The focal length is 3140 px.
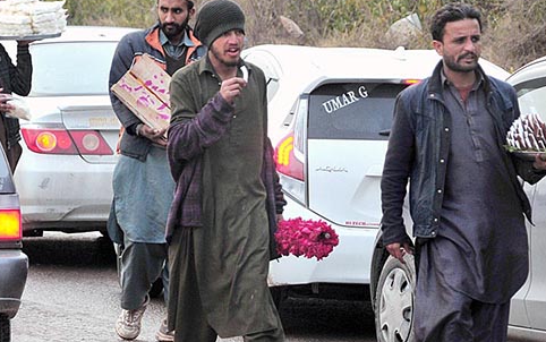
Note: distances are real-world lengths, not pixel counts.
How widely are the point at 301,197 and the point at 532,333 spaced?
325 cm

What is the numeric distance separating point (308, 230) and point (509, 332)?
1199mm

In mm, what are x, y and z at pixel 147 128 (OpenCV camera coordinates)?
(-706, -240, 17708)

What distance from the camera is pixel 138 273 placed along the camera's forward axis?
18.2 meters

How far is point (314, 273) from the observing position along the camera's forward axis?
1807 cm

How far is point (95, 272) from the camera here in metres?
24.8

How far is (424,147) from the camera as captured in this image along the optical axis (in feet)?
44.0

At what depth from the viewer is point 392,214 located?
1362 centimetres

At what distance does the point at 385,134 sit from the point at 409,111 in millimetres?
4477

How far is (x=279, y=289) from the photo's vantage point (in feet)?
61.6

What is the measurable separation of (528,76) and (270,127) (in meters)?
2.86

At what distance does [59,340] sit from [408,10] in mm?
19822

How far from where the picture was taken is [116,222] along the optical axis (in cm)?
1890

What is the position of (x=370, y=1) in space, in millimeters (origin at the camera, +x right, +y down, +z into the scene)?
(1227, -2121, 39310)

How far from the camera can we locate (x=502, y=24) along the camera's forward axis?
32.3 m

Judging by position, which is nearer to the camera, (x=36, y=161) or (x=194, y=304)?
(x=194, y=304)

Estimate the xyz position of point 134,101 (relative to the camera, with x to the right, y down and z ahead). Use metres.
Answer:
(-0.78, -0.39, 17.63)

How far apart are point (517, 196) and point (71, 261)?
13065 mm

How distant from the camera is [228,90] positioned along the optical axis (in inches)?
534

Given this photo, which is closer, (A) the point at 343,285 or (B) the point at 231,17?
(B) the point at 231,17

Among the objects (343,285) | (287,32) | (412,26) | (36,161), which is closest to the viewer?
(343,285)

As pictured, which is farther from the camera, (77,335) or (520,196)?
(77,335)

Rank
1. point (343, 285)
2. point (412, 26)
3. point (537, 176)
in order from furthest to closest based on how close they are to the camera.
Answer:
point (412, 26) > point (343, 285) > point (537, 176)
